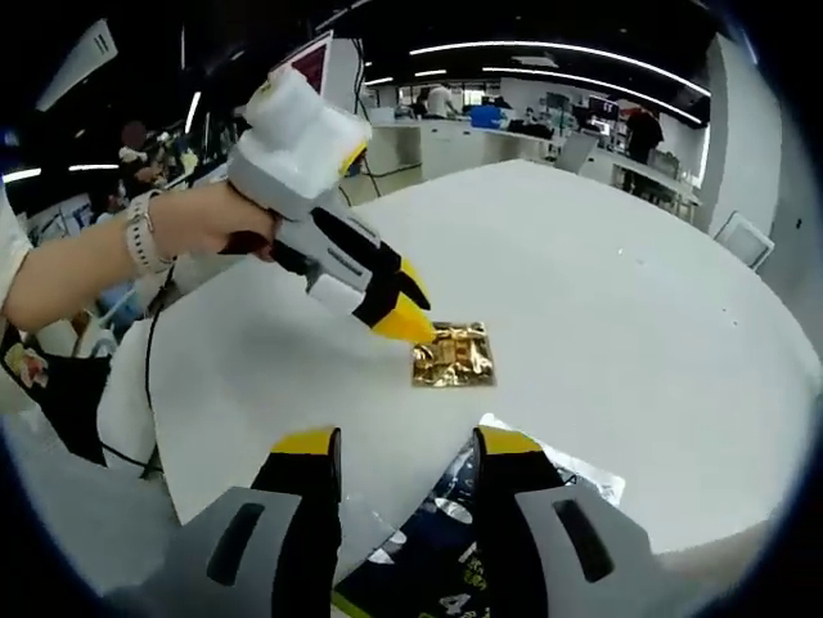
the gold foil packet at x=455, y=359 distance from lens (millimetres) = 209
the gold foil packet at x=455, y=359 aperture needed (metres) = 0.062
